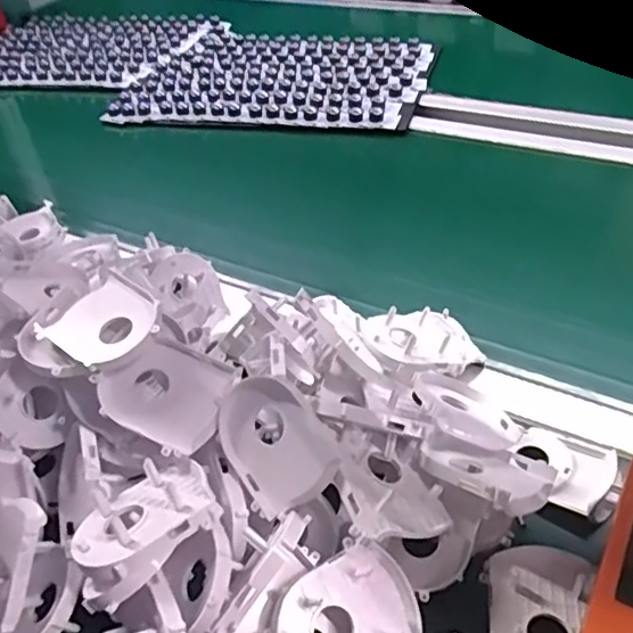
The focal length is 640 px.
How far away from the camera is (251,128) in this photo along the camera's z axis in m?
0.910

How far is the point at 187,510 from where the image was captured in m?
0.361

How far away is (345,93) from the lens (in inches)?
36.26

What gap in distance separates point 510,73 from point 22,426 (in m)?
1.112

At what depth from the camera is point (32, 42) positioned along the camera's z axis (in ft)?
3.873

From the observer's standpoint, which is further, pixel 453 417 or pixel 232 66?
pixel 232 66

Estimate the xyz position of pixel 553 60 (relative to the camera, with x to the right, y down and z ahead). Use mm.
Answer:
(450, -484, 1215)

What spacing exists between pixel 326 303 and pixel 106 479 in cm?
26.3

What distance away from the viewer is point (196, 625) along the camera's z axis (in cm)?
33.6

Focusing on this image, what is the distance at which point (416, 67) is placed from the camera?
98.7 centimetres

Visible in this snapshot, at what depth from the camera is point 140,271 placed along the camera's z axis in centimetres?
55.8

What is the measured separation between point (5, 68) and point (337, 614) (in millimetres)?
1096

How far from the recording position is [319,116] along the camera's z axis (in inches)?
34.94

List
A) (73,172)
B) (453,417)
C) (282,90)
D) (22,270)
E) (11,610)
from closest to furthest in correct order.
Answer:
(11,610) < (453,417) < (22,270) < (282,90) < (73,172)

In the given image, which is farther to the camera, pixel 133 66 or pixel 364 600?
pixel 133 66

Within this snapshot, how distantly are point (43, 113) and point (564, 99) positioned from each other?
97.0 cm

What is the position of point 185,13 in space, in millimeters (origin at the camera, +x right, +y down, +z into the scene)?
(-256, -591, 1250)

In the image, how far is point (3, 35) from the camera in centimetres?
119.7

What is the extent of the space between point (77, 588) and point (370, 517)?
17.4cm

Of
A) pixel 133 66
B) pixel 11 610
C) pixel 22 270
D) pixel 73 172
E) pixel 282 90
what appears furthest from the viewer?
pixel 73 172

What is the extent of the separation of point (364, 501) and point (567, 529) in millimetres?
147

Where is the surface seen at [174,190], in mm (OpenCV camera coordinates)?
(-230, -204, 1042)

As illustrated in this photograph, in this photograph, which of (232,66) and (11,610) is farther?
(232,66)
